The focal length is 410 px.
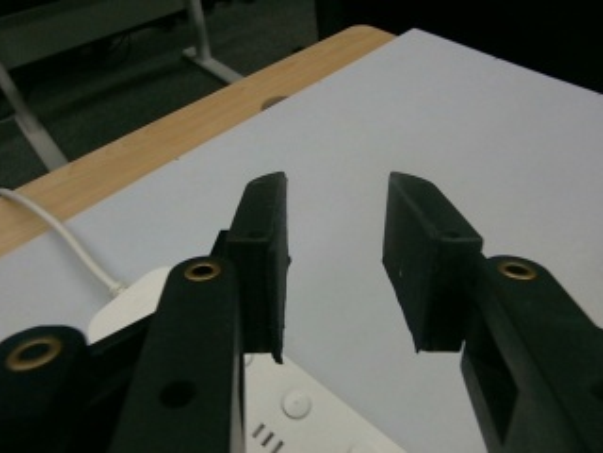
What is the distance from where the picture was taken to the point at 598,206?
34.7 centimetres

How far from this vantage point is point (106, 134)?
1.590m

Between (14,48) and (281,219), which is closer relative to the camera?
(281,219)

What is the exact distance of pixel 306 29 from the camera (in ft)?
7.402

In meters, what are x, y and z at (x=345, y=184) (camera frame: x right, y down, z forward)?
(0.040, -0.038, 0.371)

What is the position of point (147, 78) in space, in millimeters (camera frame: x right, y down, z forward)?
(-701, -677, 1877)

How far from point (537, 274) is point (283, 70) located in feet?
1.712

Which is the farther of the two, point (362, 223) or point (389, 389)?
point (362, 223)

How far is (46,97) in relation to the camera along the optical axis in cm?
178.7

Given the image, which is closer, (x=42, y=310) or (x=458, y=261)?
(x=458, y=261)

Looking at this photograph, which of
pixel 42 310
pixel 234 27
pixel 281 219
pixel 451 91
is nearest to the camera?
pixel 281 219

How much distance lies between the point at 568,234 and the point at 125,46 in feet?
7.539

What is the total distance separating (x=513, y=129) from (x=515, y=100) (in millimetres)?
58

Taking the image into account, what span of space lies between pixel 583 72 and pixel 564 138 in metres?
0.242

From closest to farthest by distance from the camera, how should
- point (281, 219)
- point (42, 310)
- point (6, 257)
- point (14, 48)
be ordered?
point (281, 219)
point (42, 310)
point (6, 257)
point (14, 48)

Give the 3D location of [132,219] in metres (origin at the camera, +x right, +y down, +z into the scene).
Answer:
(-0.142, -0.006, 0.348)

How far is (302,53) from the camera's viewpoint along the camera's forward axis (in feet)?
1.894

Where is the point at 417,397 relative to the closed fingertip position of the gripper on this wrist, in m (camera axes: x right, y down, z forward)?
(0.063, 0.108, 0.137)

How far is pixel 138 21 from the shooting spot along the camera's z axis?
1763 mm

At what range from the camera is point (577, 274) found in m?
0.301

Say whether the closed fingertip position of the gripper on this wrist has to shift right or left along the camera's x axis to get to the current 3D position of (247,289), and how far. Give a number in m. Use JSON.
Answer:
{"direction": "left", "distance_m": 0.018}

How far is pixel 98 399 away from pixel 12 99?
1.723 meters

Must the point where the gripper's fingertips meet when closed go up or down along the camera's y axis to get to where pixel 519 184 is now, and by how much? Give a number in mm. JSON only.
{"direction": "up", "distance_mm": 34}

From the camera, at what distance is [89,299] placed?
296 mm

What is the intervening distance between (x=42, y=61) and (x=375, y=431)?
2.159 meters

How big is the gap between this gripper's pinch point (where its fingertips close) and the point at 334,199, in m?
0.253

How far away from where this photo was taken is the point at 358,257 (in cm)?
31.6
